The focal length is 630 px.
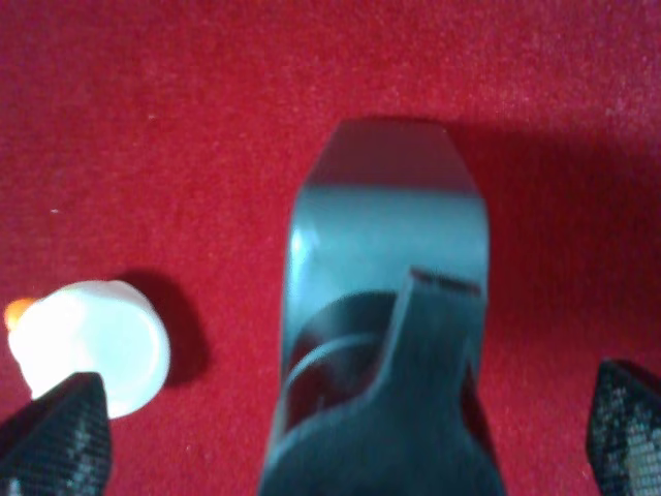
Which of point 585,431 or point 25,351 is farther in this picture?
point 585,431

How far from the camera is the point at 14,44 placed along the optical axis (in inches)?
8.01

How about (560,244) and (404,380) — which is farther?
(560,244)

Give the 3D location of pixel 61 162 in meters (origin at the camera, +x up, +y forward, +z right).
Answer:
(0.029, 0.214, -0.091)

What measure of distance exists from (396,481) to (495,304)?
15.0 centimetres

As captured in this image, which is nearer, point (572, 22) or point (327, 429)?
point (327, 429)

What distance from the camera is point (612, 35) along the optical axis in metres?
0.189

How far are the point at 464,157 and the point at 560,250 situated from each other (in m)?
0.045

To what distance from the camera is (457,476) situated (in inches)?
3.00

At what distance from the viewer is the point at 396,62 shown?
0.196 metres

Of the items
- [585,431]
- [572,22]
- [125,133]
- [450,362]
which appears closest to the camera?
[450,362]

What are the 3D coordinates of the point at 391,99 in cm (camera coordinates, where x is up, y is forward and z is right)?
(4.7, 19.9, 1.9)

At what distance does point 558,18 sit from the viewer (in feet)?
0.619

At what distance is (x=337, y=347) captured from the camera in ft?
0.293

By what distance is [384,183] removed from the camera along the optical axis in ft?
0.373

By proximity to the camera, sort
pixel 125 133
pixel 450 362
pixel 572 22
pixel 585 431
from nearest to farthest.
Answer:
pixel 450 362
pixel 572 22
pixel 125 133
pixel 585 431

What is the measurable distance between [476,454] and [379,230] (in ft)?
0.138

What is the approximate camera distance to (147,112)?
20.6 cm

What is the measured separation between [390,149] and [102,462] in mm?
89

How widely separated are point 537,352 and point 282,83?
0.127 metres

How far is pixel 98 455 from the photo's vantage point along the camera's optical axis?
10.6 centimetres

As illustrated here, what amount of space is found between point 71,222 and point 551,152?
0.162 metres

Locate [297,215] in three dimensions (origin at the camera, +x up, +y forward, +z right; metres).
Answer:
(0.006, 0.110, -0.006)
